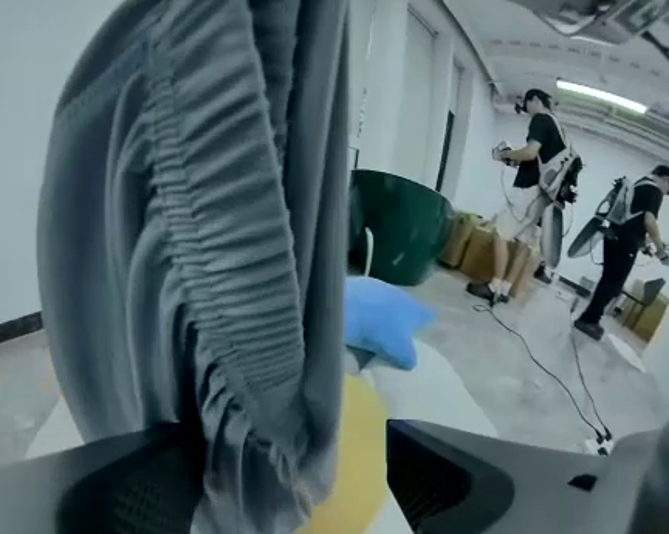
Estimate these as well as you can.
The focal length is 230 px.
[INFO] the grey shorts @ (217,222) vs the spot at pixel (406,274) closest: The grey shorts @ (217,222)
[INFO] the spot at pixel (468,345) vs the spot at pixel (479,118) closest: The spot at pixel (468,345)
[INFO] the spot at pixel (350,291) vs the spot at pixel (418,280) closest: The spot at pixel (350,291)
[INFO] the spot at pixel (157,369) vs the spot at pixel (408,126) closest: The spot at pixel (157,369)
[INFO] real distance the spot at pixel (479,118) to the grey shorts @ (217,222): 4.0 m
